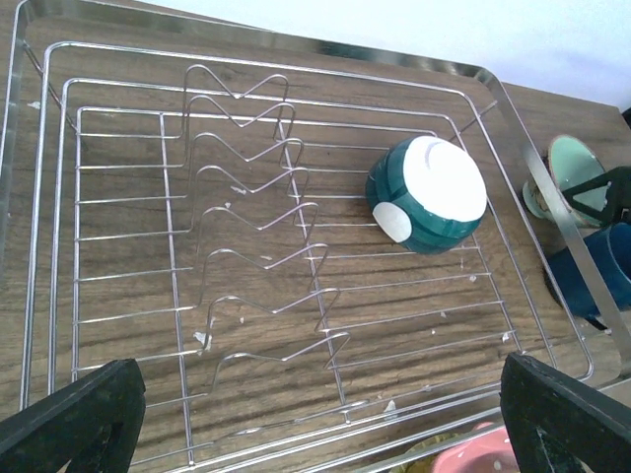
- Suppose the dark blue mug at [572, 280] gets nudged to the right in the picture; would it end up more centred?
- No
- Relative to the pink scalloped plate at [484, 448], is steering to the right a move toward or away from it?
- Toward
